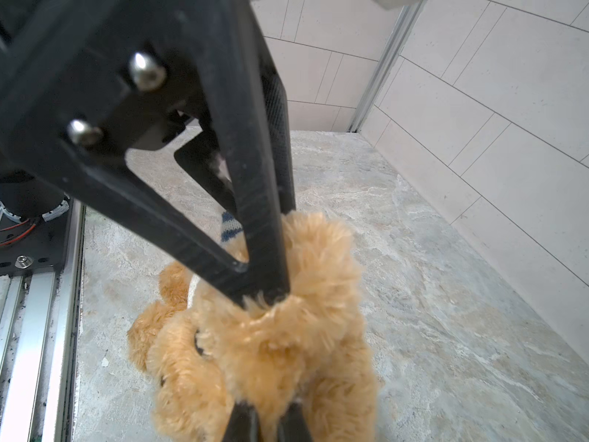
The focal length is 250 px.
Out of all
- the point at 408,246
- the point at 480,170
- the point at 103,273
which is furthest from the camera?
the point at 480,170

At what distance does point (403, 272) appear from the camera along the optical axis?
1.524ft

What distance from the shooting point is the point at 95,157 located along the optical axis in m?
0.06

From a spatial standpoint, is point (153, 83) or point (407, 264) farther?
point (407, 264)

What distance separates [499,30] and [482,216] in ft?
1.11

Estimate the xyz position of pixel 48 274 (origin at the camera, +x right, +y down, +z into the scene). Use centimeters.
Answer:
(-29.2, 5.9, 25.3)

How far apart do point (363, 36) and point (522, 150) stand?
0.43m

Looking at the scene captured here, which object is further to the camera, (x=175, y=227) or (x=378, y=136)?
(x=378, y=136)

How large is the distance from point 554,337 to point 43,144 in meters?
0.69

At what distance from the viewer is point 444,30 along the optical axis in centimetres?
64.9

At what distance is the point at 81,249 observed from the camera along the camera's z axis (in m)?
0.30

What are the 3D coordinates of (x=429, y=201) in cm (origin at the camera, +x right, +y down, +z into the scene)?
(33.4, -4.2, 69.1)

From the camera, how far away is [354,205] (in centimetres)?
55.2

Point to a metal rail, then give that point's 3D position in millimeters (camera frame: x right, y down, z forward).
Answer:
[27,325], at (-279, 101, 217)

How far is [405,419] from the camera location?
296mm

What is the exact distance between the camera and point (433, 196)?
681mm

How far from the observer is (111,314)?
9.95 inches

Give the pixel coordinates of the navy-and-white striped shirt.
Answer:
[229, 229]

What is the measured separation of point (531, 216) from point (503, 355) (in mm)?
266
